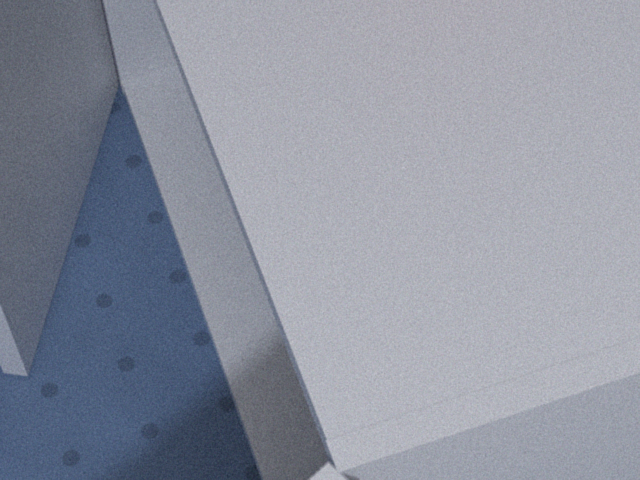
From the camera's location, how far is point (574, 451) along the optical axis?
1.867 ft

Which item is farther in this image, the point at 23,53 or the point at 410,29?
the point at 23,53

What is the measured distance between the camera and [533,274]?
1.824 ft

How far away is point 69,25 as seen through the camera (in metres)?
0.87

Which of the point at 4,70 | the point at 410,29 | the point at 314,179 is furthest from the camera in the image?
the point at 4,70

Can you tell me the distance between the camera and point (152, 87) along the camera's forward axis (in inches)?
38.26

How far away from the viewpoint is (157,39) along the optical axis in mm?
956

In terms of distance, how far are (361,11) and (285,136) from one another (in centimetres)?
6.8

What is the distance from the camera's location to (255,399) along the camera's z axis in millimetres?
850

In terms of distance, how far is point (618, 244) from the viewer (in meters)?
0.56

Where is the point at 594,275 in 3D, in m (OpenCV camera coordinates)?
(0.097, 0.012, 0.555)

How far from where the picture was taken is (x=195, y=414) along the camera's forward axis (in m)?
0.86

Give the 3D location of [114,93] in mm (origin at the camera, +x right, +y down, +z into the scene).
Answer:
(-127, -91, 978)

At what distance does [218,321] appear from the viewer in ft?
2.88

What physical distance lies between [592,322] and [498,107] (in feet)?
0.32

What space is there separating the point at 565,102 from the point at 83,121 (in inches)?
15.54

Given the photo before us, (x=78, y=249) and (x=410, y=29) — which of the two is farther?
(x=78, y=249)

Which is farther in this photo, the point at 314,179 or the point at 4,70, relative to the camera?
the point at 4,70

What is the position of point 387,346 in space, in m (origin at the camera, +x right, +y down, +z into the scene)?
(0.023, 0.037, 0.542)

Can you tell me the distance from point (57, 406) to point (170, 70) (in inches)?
9.17

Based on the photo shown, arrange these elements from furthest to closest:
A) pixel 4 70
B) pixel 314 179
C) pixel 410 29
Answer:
pixel 4 70 > pixel 410 29 > pixel 314 179

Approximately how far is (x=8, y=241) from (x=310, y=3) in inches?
10.09
